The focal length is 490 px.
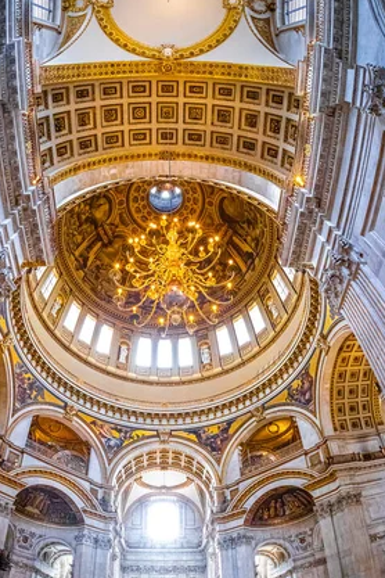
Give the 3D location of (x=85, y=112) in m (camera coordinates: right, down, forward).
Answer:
(-3.55, -5.78, 16.48)

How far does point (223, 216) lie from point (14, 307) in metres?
14.1

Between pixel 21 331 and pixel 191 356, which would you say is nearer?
pixel 21 331

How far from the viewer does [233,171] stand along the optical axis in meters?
18.6

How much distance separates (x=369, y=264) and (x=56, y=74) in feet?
34.0

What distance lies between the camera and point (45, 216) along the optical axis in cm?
1499

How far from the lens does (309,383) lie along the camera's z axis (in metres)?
23.6

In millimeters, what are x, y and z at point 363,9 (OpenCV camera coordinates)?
(3891, -6368, 11838)

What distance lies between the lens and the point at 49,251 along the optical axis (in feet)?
50.1

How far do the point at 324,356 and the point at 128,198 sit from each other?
15.0m

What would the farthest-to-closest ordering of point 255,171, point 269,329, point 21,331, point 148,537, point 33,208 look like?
point 148,537, point 269,329, point 21,331, point 255,171, point 33,208

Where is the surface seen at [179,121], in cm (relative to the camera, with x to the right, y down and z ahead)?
(-48, -592, 1786)

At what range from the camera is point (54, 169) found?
54.1 feet

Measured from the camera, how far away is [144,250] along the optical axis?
3117 centimetres

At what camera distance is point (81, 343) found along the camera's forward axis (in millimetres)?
28635

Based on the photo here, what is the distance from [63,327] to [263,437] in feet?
42.7

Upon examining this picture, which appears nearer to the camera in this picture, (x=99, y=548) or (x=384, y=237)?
(x=384, y=237)

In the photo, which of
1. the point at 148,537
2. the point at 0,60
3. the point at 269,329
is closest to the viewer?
the point at 0,60

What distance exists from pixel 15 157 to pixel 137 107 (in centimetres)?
566

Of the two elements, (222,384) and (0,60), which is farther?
(222,384)

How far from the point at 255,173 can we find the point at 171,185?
1315cm

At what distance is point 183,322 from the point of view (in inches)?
1262

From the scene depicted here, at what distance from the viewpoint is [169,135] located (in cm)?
1826
